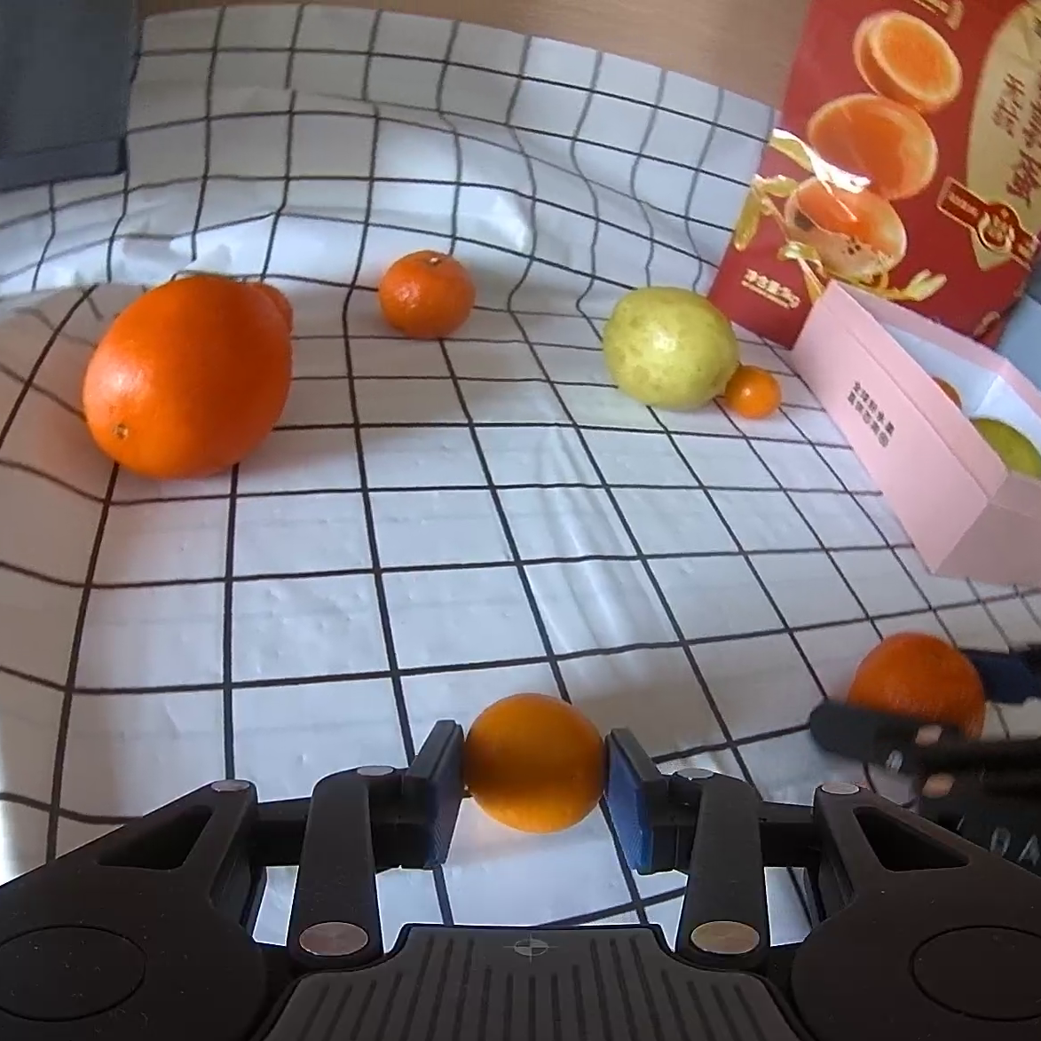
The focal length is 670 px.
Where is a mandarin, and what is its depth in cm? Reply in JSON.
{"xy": [428, 293], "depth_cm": 29.2}
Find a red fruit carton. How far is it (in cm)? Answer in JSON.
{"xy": [926, 151], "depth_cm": 30.5}
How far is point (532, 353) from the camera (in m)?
0.329
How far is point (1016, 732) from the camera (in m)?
0.223
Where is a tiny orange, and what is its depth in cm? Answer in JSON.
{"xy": [753, 390], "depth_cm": 32.2}
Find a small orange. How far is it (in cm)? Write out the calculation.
Position in the image: (534, 762)
Edges: (534, 693), (534, 833)
Apparent size = 833 − 693 = 140 px
Real size ≈ 3.0 cm
Distance = focal length × real size / apparent size = 670 × 3.0 / 140 = 14.4 cm
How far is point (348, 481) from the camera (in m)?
0.233
